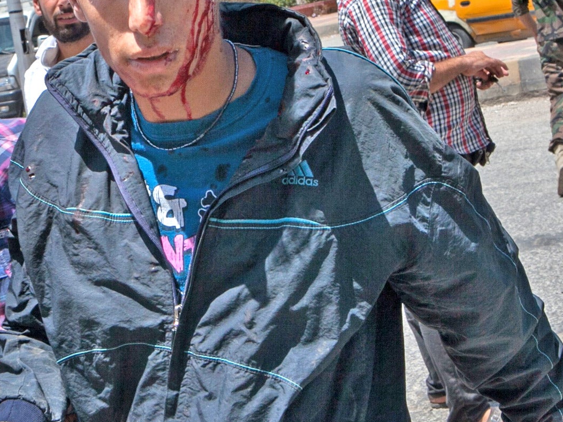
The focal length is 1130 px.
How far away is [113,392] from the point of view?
1687mm

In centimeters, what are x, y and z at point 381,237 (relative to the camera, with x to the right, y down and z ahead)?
(14, 4, 160)

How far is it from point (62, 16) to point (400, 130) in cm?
306

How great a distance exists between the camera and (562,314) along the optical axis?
5429 mm

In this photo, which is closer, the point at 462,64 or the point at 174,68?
the point at 174,68

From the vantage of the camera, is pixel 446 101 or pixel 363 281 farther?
pixel 446 101

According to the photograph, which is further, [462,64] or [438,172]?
[462,64]

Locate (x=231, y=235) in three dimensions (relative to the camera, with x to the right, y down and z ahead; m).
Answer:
(-0.07, 0.03, 1.61)

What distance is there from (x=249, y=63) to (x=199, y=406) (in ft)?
1.79

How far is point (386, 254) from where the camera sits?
162 cm

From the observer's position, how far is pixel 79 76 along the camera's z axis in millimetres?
1861

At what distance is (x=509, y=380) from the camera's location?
1.80 metres

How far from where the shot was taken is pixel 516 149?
32.4 feet

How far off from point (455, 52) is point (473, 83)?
0.47ft

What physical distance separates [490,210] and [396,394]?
1.04 feet

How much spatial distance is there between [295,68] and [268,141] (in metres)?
0.15

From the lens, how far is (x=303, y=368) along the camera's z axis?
1581mm

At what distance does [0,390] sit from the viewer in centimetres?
172

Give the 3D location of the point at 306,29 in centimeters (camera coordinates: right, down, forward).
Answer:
(4, -28, 177)

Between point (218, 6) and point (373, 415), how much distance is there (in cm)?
69

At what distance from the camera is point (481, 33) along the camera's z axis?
17820 mm
